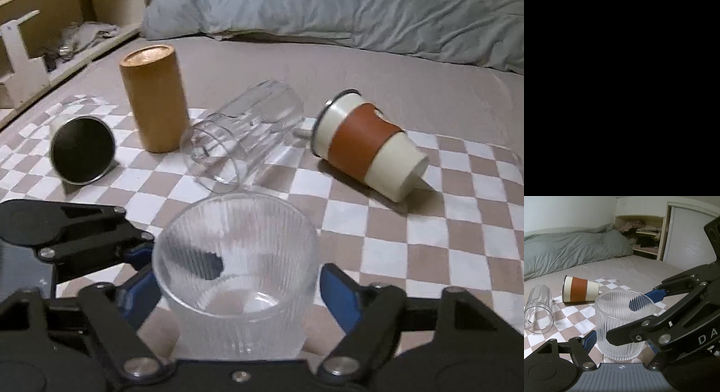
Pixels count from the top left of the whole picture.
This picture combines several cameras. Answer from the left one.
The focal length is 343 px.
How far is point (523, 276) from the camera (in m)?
0.22
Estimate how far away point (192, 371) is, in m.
0.05
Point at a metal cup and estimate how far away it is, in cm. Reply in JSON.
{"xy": [81, 151], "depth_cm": 37.8}
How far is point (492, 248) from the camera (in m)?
0.25
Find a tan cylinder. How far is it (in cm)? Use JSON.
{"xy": [155, 96], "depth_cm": 36.4}
